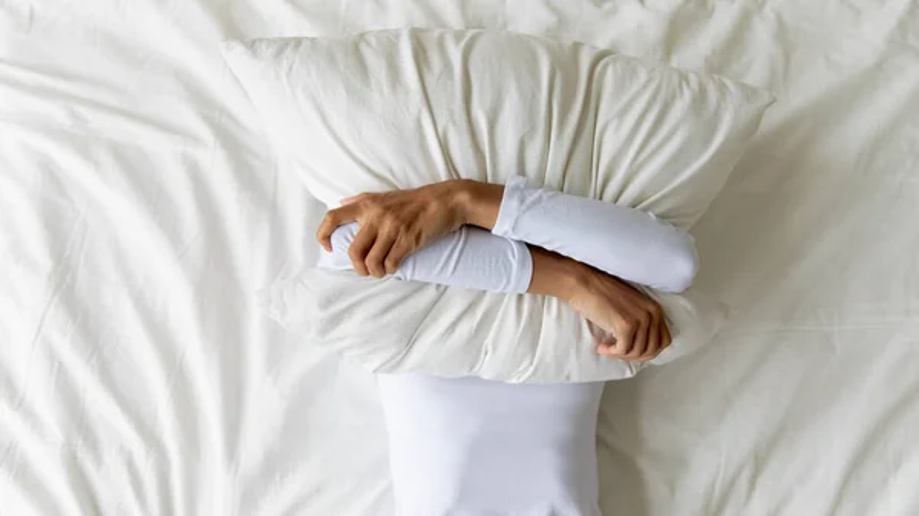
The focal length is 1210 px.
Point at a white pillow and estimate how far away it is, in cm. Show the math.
Location: (486, 140)
Edge pixels: (279, 158), (725, 181)
Size in pixels = √((725 − 279)² + (181 − 158)²) = 447 px
Physical size ≈ 44.0 cm
Depth = focal length × physical size / size in pixels = 1210 × 44.0 / 447 = 119.1 cm
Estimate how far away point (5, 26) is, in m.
1.419
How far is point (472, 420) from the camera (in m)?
1.259
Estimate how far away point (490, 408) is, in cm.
126.5
